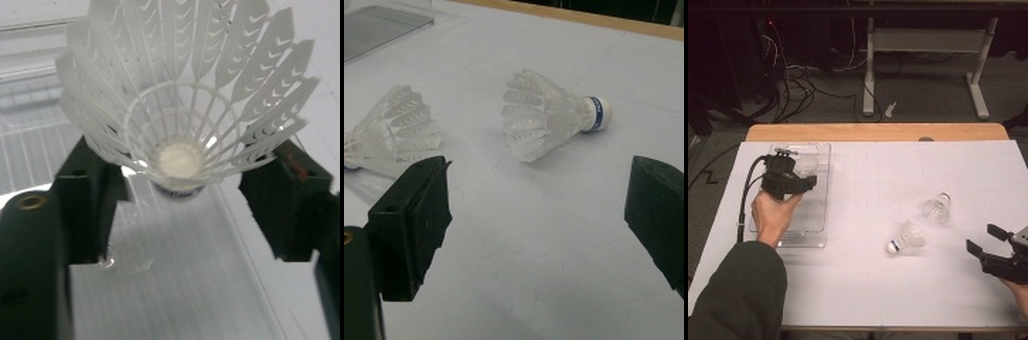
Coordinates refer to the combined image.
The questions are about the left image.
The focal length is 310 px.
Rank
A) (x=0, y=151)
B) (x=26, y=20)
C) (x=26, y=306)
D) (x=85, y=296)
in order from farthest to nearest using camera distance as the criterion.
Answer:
(x=26, y=20), (x=0, y=151), (x=85, y=296), (x=26, y=306)

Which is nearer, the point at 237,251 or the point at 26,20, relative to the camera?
the point at 237,251

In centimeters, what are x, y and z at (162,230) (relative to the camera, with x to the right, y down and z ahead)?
(-0.4, 3.4, 17.4)

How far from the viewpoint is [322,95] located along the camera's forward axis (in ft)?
0.777

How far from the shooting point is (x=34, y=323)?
0.156 feet

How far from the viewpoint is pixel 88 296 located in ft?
0.505

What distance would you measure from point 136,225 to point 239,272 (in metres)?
0.064

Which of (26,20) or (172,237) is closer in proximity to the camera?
(172,237)

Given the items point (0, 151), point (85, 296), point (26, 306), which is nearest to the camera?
point (26, 306)

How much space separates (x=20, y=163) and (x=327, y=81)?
232mm

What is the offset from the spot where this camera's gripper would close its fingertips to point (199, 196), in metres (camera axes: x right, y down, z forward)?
(0.014, 0.020, 0.078)

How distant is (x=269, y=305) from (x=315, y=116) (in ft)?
0.452

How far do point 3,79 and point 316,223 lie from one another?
7.67 inches

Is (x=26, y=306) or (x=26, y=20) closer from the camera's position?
(x=26, y=306)

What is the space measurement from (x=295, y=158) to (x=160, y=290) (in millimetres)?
107

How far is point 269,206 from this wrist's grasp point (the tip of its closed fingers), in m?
0.034

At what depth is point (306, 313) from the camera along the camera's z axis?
0.171m

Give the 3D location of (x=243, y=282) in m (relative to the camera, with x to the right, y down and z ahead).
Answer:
(0.041, 0.063, 0.171)

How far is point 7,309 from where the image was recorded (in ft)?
0.162

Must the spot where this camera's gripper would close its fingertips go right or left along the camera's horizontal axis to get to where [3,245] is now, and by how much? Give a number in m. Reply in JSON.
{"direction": "left", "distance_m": 0.038}

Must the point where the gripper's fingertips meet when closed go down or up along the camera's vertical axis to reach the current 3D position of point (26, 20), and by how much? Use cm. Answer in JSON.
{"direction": "up", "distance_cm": 10.1}

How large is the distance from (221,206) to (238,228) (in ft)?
0.054

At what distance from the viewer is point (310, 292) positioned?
0.176m

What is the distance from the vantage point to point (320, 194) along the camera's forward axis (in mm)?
82

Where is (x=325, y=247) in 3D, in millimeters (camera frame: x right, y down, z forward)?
(40, 20, 79)

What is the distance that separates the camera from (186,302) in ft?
0.531

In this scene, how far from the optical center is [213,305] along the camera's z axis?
0.537 feet
